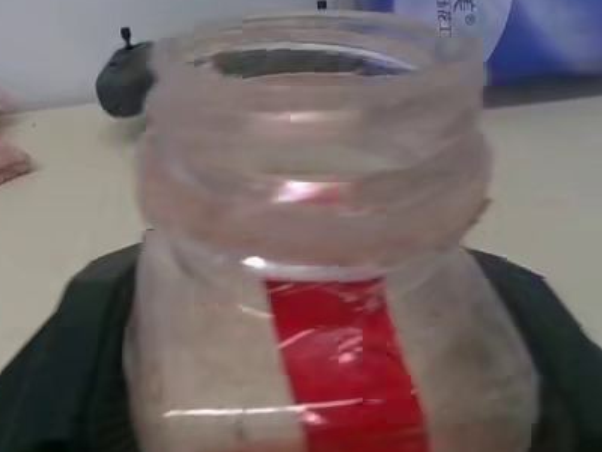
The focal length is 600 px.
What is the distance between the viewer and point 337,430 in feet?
0.207

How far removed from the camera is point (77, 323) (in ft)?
0.223

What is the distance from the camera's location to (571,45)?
42.2cm

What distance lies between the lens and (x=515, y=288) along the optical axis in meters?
0.079

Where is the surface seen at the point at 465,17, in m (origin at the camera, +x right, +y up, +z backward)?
(0.111, 0.142, -0.410)

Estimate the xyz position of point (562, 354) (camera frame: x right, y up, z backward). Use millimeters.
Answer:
(29, -15, -70)

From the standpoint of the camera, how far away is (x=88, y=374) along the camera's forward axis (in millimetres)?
63

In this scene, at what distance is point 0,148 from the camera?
0.411m

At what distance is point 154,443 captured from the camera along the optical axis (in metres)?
0.063

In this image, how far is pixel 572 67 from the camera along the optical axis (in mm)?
432

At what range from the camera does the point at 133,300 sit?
0.072 metres
